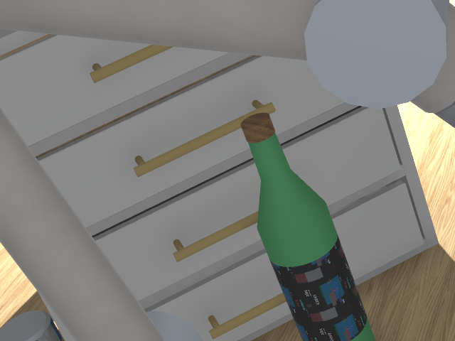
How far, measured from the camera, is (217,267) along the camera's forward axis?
100.5 cm

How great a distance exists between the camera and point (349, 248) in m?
1.037

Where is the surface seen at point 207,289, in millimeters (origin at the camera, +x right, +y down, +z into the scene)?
(-23, 137, 996)

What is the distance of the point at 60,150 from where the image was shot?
35.14 inches

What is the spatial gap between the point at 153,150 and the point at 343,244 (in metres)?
0.266

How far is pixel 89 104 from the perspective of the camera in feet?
2.897

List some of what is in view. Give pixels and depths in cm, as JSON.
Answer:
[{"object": "bottle", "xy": [303, 245], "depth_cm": 86.8}]

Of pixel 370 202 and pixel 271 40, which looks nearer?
pixel 271 40

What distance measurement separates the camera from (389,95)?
1.926ft

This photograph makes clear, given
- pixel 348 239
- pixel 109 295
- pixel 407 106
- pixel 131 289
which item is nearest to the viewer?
pixel 109 295

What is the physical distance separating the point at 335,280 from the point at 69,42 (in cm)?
36.1

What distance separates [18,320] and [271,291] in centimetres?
31.4

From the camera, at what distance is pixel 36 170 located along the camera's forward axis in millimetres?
792

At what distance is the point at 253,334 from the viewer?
3.447 feet

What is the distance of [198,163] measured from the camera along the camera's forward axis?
3.087ft

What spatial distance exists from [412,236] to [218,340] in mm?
267

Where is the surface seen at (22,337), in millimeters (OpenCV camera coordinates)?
(-243, 198, 1028)

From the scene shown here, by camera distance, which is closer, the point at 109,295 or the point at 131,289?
the point at 109,295
